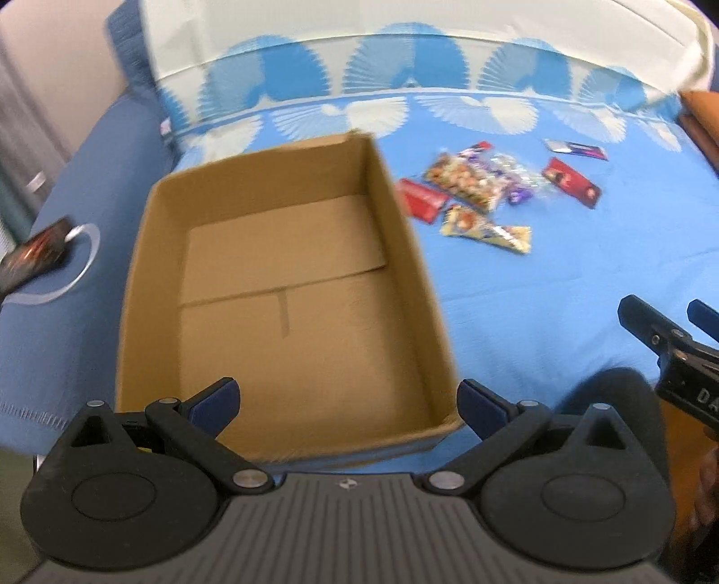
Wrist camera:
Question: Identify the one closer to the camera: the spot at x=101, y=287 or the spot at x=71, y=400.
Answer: The spot at x=71, y=400

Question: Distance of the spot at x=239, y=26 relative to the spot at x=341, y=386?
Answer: Approx. 64.5 cm

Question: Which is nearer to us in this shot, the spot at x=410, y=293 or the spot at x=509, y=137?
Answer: The spot at x=410, y=293

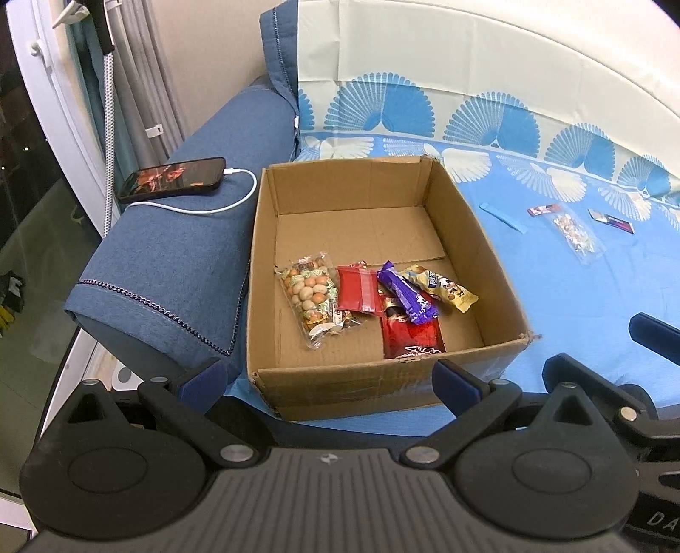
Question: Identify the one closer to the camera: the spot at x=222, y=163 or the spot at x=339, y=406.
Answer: The spot at x=339, y=406

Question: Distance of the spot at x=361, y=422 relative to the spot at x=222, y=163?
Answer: Approx. 39.9 cm

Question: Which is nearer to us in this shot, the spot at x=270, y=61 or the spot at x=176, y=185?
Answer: The spot at x=176, y=185

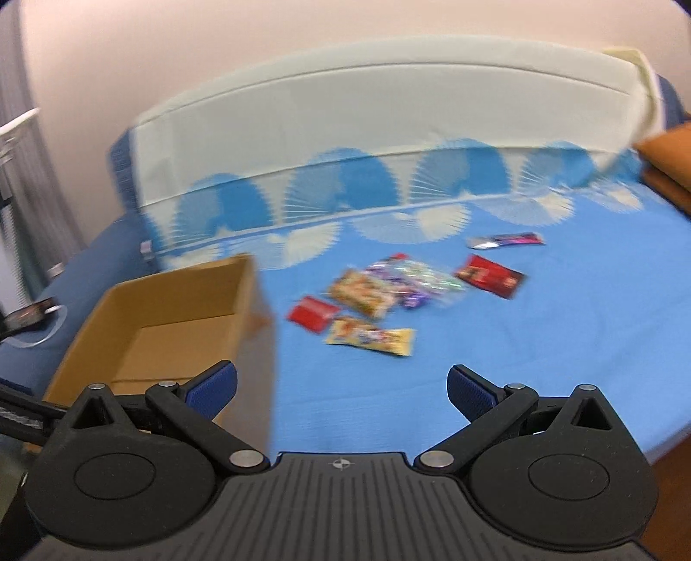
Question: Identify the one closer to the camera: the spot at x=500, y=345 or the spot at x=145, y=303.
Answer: The spot at x=500, y=345

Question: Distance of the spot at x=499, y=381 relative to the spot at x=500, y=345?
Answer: Approx. 6.1 cm

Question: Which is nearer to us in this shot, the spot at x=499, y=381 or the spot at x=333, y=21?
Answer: The spot at x=499, y=381

